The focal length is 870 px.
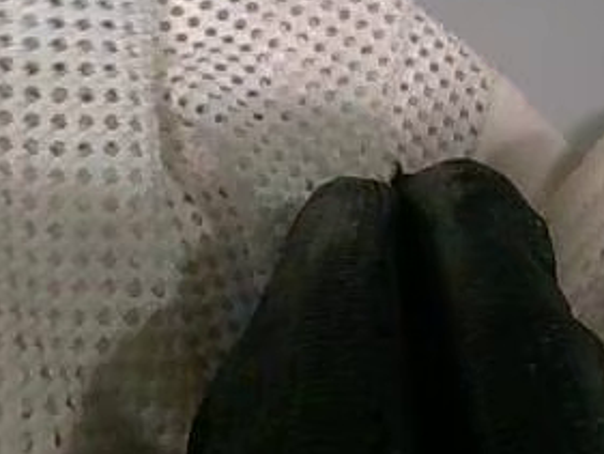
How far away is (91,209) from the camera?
86mm

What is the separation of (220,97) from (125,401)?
36 mm

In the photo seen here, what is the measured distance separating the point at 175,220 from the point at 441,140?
0.038 m

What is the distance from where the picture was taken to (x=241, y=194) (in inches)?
3.79

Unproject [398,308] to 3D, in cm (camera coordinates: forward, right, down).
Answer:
(7.1, 0.8, 0.6)

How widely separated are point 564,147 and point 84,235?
2.47 inches

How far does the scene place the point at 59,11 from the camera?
89mm

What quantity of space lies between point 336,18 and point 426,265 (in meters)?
0.041

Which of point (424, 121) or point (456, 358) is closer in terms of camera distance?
point (456, 358)

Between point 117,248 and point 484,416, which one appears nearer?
point 484,416

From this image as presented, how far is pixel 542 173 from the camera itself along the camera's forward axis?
0.362 ft

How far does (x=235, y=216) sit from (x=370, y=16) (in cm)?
3.1

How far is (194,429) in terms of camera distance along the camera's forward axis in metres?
0.070

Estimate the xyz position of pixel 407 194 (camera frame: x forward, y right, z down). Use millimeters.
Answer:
(86, 11, -3)

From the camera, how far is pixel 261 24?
0.336ft

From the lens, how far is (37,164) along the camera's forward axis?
0.084m

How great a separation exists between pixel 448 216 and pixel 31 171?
0.040 m

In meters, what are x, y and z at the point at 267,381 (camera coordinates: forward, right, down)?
(0.064, -0.002, 0.011)

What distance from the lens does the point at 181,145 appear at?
0.096 metres

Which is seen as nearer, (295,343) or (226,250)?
(295,343)

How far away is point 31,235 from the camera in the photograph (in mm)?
82
